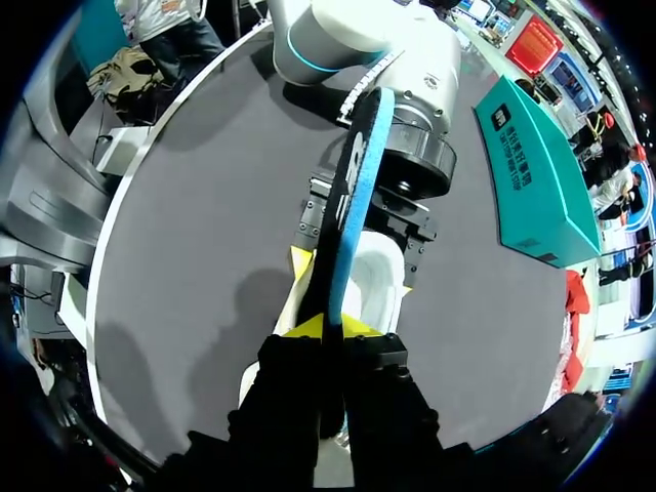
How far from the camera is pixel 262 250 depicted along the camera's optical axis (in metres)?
0.236

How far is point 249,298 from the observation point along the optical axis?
219 millimetres

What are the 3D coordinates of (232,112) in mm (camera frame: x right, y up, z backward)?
(-160, 203, -286)

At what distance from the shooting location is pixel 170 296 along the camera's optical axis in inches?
7.99

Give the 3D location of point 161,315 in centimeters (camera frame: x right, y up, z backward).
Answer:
(-20.7, -9.6, -19.4)

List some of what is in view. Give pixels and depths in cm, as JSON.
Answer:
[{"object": "insole", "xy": [354, 205], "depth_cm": 9.7}]

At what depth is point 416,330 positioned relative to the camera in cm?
23.3

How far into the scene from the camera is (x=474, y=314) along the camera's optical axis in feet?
0.814

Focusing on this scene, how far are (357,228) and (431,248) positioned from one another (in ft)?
0.678

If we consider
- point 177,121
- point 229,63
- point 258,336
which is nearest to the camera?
point 258,336

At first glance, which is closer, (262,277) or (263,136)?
(262,277)

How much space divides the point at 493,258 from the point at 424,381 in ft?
0.710

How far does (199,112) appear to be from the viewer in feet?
0.921

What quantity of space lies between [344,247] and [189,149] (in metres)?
0.304

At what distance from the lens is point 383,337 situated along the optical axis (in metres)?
0.086

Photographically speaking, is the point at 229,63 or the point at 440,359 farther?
the point at 229,63

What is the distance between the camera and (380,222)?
20.2cm

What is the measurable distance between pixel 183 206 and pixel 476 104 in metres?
0.691
